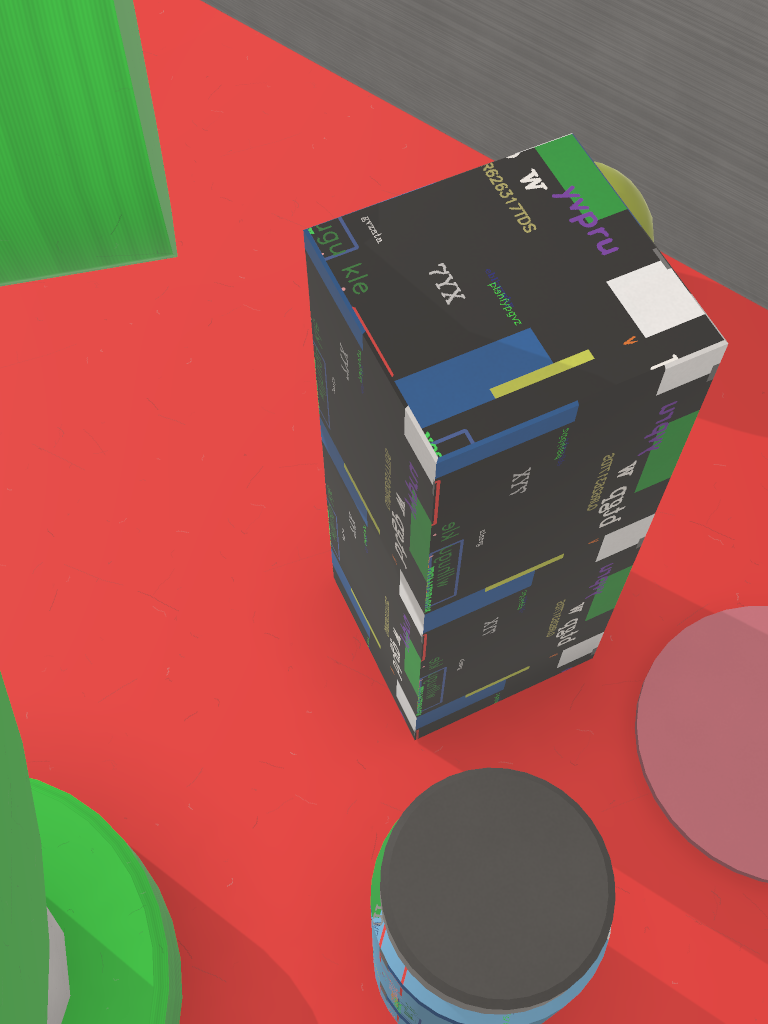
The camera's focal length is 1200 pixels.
From the lens, the jar at (489,902) is about 27.8 centimeters away.
Judging by eye, the point at (445,801) is 28.9 centimeters from the camera.
Measured from the camera, the box at (496,419) is 26.0 centimeters away.
The photo places the point at (475,814) at a depth of 28.8 centimeters.
The distance between the lens and the point at (510,169) is 29.3 centimeters.
Given the point at (421,178) and the point at (98,1010), the farther one from the lens is the point at (421,178).
In camera coordinates, the point at (408,245) has a depth of 28.2 centimeters.
The point at (109,587) has a depth from the camera of 45.9 centimeters.
